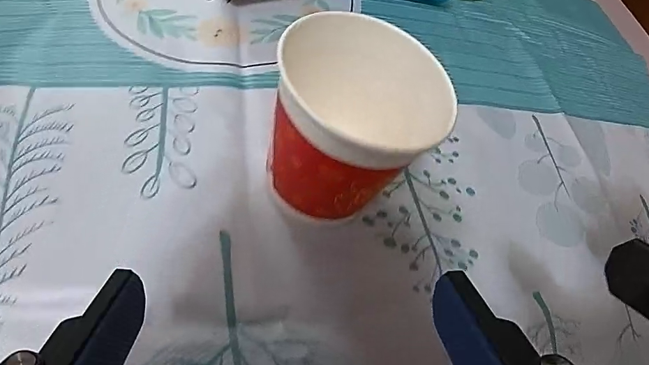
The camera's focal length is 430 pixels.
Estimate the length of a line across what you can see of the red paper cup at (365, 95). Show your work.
Real span ≈ 8.4 cm
Edges: (355, 212), (372, 17)
Span in the image = √((372 − 355)² + (212 − 17)²) = 196 px
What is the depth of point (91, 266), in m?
0.170
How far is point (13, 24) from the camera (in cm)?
24.1
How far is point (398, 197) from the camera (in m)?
0.218
